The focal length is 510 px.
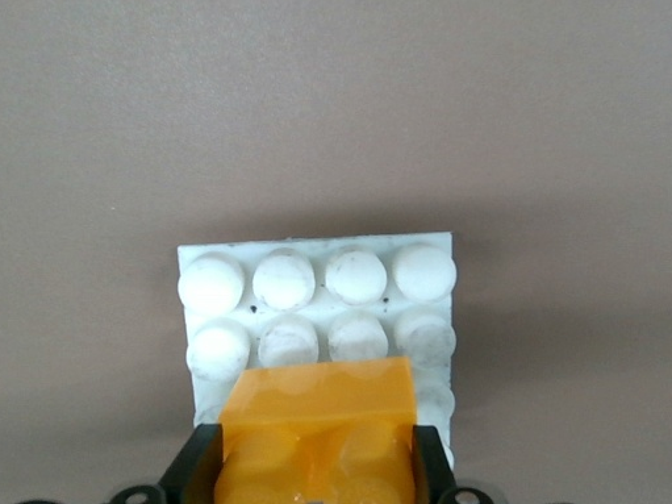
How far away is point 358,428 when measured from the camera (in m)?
0.146

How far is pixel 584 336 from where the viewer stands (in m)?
0.265

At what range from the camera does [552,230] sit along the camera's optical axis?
25.1cm

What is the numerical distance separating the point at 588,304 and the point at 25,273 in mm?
276

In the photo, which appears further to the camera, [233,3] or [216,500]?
[233,3]

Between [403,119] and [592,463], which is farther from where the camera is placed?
[592,463]

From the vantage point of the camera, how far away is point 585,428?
0.908 feet

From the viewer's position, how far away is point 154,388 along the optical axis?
0.825 ft

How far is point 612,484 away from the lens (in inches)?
11.26

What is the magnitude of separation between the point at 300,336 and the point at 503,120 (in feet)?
0.450

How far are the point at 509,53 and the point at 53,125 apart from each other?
206mm

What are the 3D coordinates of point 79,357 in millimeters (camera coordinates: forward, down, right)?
(245, 50, -123)

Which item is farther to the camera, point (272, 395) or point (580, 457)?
point (580, 457)

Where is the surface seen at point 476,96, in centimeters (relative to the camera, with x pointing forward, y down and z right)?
(23.5, -7.2, 6.5)

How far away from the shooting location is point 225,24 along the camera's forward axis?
0.220 m

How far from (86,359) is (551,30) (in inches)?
10.55

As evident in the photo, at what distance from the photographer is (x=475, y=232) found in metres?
0.248
